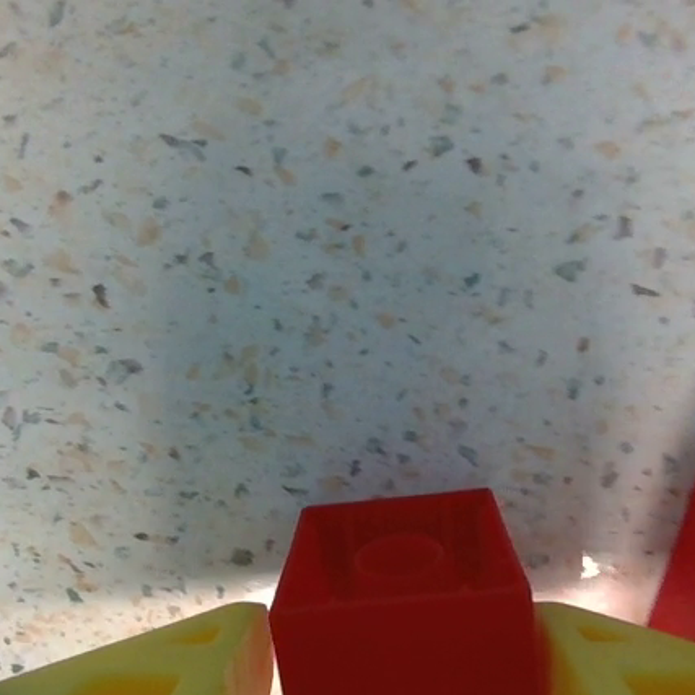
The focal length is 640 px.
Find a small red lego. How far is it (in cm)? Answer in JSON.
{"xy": [404, 625], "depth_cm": 7.4}
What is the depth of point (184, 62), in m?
0.089
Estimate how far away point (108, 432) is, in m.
0.103
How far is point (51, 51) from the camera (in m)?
0.089
